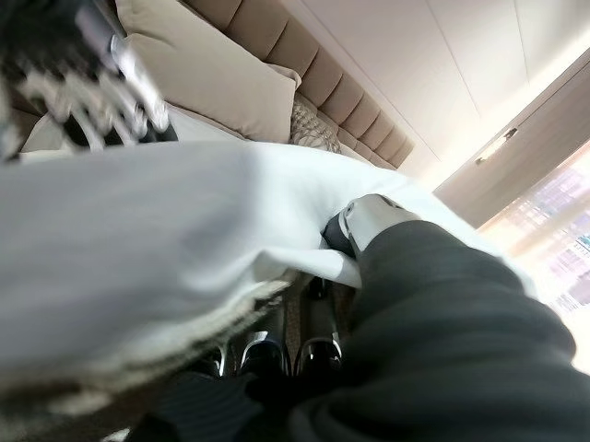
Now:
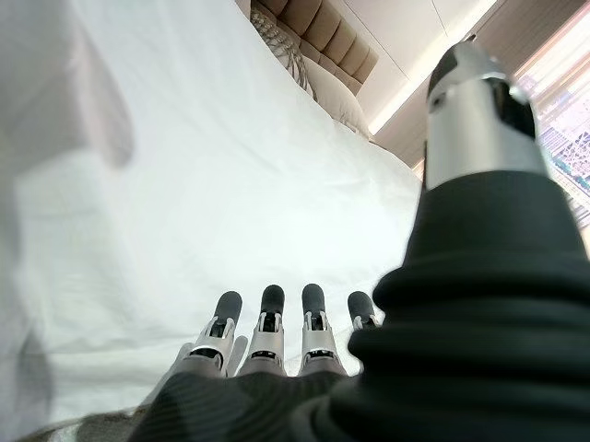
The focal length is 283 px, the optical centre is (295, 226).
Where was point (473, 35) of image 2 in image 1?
[514, 129]
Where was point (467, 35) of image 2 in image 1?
[507, 128]
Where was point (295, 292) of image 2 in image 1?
out of view
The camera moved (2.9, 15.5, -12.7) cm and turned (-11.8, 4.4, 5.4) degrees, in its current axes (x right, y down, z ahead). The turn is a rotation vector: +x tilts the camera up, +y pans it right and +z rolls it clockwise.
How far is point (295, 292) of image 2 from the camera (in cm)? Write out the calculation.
Match in image 1: out of view, so can't triangulate
Estimated depth ≈ 30.4 cm
